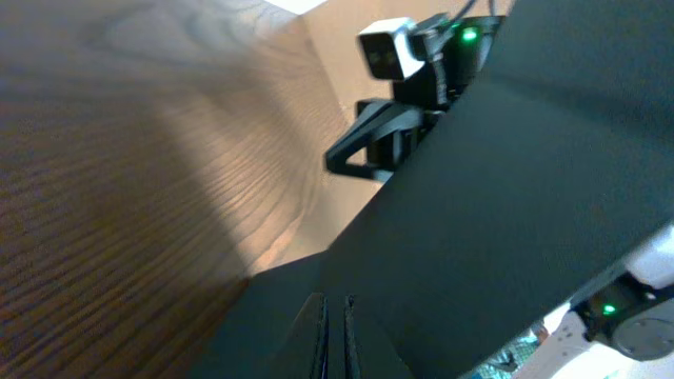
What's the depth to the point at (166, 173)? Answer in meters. approx. 0.275m
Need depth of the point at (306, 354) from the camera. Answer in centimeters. approx. 6.1cm
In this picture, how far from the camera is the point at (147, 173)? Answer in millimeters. approx. 258mm
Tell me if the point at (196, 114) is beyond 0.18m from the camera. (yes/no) yes
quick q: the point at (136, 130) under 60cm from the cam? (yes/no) yes
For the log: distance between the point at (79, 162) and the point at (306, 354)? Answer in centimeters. approx. 22.3cm
